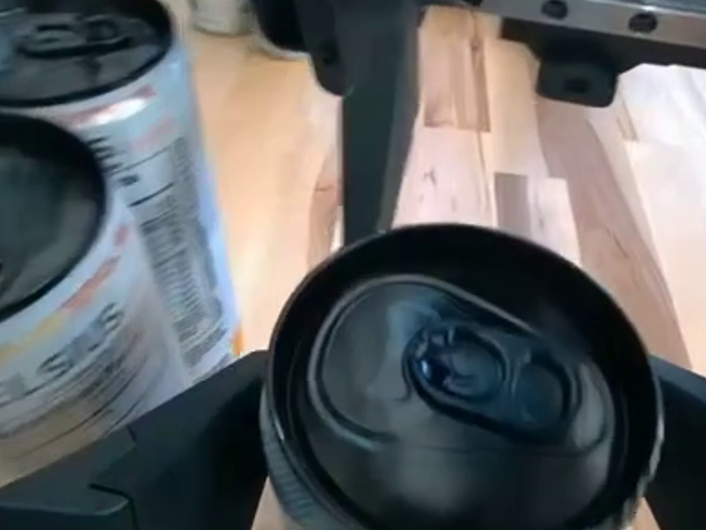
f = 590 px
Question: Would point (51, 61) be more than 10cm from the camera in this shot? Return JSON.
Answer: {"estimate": true}

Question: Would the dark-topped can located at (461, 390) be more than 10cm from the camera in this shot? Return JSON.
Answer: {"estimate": false}

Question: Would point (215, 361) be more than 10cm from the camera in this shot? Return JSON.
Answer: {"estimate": true}

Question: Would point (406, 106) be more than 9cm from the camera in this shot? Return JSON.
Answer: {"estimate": true}

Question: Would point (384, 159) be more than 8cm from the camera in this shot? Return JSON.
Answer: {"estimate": true}

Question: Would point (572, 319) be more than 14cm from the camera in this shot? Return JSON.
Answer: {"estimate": false}

